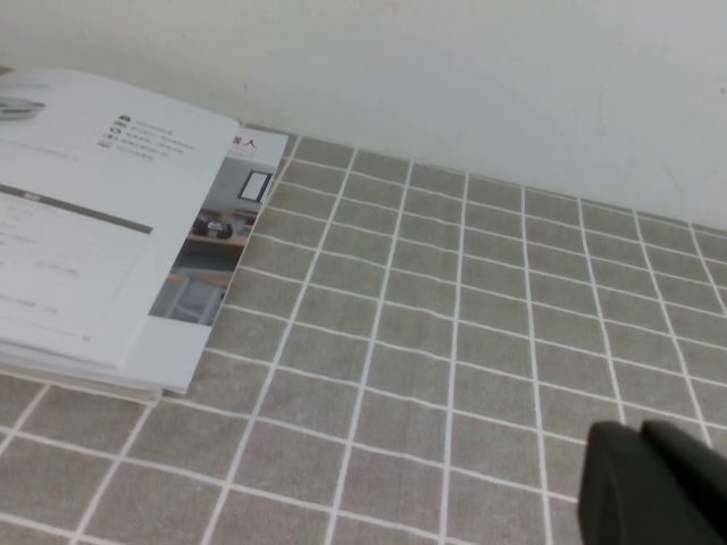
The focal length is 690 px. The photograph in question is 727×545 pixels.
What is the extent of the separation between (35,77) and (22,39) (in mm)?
74

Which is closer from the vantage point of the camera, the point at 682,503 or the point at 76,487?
the point at 682,503

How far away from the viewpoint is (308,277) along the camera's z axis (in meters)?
0.44

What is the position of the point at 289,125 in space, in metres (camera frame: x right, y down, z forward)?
(-0.062, -0.140, 0.592)

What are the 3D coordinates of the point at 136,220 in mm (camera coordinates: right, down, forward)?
(-135, -40, 417)

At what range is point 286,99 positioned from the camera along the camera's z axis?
1.895ft

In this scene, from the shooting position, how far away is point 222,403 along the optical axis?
34.2cm

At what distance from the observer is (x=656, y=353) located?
1.458 ft

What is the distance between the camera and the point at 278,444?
1.076 feet

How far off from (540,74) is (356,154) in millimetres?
159

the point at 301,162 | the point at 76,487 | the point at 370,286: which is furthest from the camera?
the point at 301,162

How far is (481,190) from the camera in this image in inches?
22.69

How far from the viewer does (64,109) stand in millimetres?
496

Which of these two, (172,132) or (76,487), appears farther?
(172,132)

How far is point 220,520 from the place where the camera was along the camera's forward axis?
29.2 centimetres

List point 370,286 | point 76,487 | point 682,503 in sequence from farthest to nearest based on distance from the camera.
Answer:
1. point 370,286
2. point 76,487
3. point 682,503

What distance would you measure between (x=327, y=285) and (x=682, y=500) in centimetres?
35.1

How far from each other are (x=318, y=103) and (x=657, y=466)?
1.693ft

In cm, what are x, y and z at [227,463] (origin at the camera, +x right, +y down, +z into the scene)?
(-6.1, 8.0, 31.4)

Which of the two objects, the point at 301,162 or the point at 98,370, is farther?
the point at 301,162

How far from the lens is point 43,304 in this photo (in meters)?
0.35

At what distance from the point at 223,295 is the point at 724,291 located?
37.6 cm

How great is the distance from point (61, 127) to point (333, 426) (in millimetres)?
293
